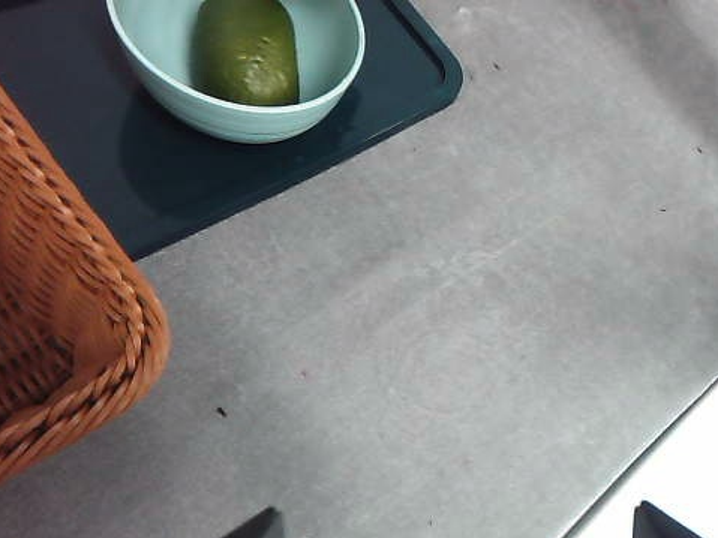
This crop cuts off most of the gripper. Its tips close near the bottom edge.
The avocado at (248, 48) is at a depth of 13.5in.
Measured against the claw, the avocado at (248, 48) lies left.
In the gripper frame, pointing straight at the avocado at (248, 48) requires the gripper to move up.
